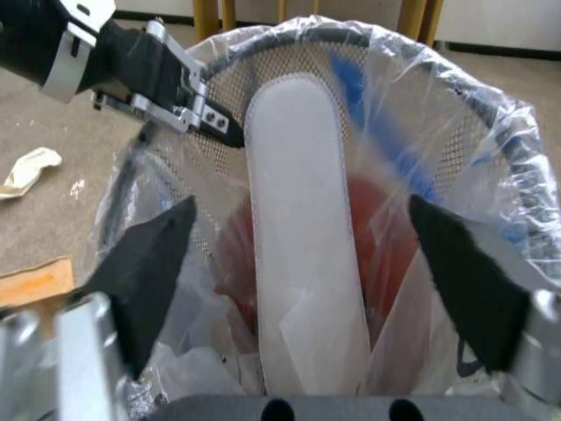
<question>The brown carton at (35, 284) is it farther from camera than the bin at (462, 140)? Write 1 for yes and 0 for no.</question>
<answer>1</answer>
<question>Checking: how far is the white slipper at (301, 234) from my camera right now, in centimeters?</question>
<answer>~23.5 cm</answer>
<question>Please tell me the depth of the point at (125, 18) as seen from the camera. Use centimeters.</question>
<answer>~199.3 cm</answer>
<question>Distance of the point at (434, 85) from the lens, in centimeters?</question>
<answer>~18.7 cm</answer>
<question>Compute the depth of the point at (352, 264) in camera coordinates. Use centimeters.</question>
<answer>~23.6 cm</answer>
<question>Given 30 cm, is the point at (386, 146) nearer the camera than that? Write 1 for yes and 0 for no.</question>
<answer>1</answer>
